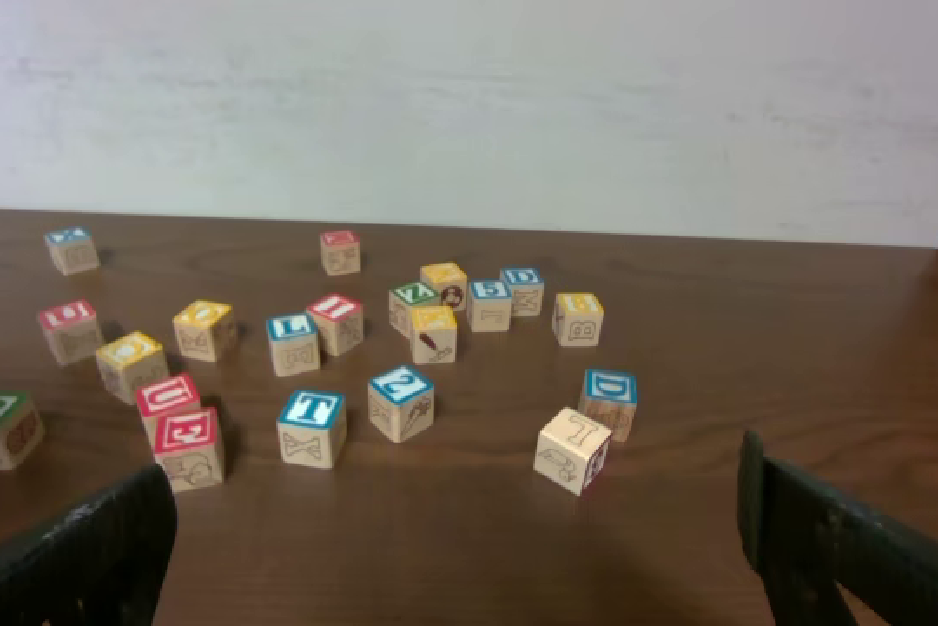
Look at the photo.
Sliding the yellow-faced wooden cube seen at (131, 357) straight sideways out of the frame, which way is the longer trip, left or right?
Right
If the arm jogs its gripper a bit to the left in the camera image, does that move it toward or away from the yellow-faced wooden cube seen at (131, 357)?
Toward
